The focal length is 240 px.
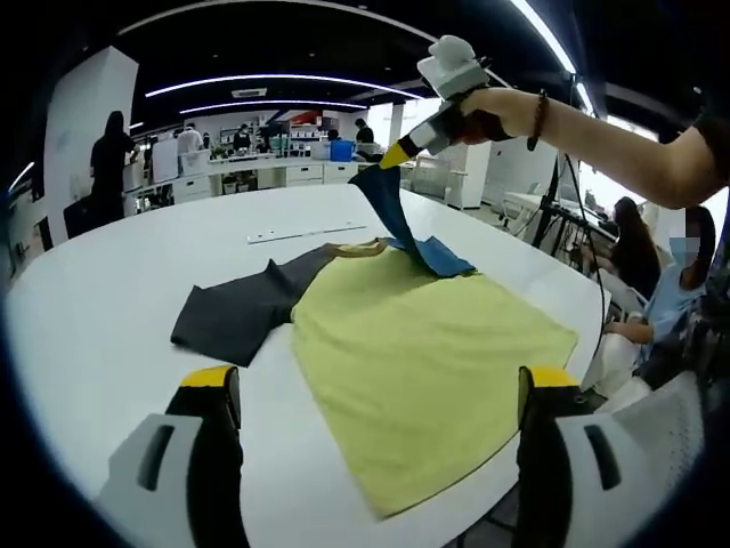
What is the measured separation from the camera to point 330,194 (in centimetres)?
90.9

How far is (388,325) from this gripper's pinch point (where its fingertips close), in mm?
173

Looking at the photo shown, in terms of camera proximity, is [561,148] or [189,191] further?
[189,191]

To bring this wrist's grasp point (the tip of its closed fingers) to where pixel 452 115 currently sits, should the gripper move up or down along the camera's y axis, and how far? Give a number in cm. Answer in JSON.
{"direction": "up", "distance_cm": 21.9}

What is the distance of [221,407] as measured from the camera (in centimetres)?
6.2

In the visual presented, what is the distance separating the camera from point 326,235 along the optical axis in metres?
0.54

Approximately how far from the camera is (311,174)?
226.0 cm

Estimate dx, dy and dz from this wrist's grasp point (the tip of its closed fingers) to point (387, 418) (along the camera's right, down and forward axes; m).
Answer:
(0.013, 0.083, 0.061)

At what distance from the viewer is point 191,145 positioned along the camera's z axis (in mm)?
2737

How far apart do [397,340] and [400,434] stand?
4.63 inches

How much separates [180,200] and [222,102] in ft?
16.75

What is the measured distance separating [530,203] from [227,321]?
7.483 feet

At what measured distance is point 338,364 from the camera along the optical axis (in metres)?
0.23

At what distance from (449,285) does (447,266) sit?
0.204 feet

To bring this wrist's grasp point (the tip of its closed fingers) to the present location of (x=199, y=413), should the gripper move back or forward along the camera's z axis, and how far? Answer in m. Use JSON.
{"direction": "back", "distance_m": 0.069}

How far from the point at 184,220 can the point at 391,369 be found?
30.26 inches

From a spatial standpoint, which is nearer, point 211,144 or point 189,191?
point 189,191

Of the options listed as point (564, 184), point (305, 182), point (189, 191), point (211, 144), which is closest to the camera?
point (564, 184)

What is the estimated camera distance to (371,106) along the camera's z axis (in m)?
6.20

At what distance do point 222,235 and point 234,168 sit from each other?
81.45 inches

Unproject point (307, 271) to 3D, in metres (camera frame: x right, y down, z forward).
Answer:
(-0.113, 0.004, 0.387)

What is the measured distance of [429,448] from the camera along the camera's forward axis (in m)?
0.16

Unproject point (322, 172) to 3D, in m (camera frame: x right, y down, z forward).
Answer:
(-0.554, -0.987, 2.310)

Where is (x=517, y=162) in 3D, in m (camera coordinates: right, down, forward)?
(2.956, -2.219, 4.066)

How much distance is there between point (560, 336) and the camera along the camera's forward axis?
28.5 centimetres

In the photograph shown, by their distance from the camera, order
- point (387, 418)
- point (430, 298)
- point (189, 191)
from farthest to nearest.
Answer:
1. point (189, 191)
2. point (430, 298)
3. point (387, 418)
